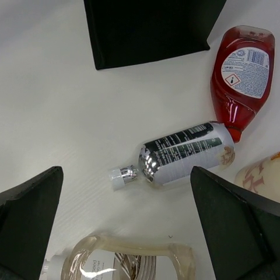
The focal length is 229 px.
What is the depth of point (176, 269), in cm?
26.9
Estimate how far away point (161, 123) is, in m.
0.38
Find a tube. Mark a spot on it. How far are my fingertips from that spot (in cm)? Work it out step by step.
Where the fingertips would meet: pixel (125, 172), depth: about 14.9 cm
Tube: pixel (187, 153), depth: about 29.3 cm
Forward = object depth - fingertip depth = 29.3 - 14.9 = 14.4 cm
Right of the fingertips: about 7.8 cm
Down from the fingertips: about -0.6 cm
Distance = sqrt(forward^2 + right^2 + down^2) = sqrt(14.4^2 + 7.8^2 + (-0.6)^2) = 16.4 cm
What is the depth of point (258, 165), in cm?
28.1
